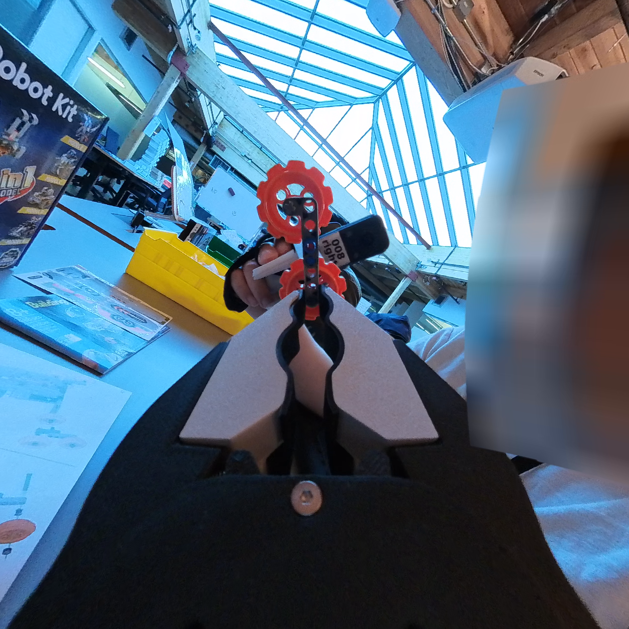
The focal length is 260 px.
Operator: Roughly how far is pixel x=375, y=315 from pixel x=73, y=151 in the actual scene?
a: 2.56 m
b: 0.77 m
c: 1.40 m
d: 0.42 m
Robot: c
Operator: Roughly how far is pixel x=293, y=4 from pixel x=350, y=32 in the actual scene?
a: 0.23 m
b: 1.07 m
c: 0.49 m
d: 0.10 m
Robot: b
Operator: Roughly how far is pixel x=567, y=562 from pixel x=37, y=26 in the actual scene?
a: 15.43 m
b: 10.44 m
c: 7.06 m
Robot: c
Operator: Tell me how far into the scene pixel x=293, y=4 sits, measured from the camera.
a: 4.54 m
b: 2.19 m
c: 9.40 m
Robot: a
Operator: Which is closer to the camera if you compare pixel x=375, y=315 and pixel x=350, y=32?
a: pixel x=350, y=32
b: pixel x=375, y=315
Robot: b
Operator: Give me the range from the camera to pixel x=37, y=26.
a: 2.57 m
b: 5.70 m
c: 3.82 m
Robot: c
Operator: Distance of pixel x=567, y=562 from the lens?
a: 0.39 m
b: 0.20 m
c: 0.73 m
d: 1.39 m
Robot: b
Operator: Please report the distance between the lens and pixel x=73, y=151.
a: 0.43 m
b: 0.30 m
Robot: b
